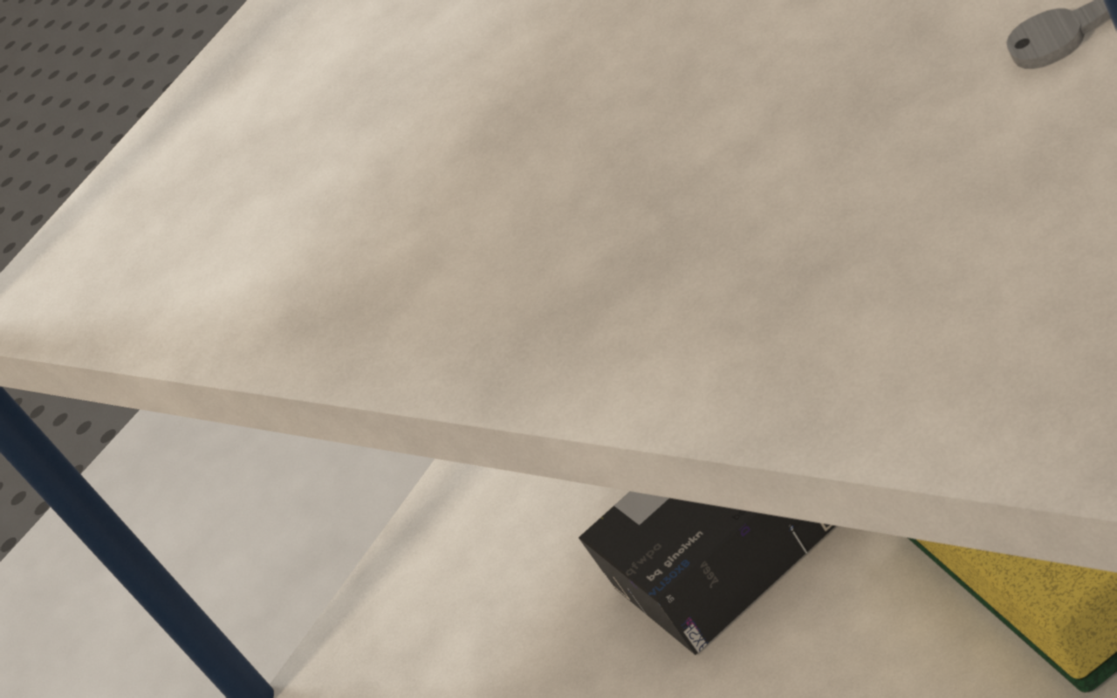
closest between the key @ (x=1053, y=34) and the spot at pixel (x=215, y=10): The key @ (x=1053, y=34).
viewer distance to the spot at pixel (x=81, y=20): 337.9cm.
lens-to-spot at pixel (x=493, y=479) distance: 85.4cm.
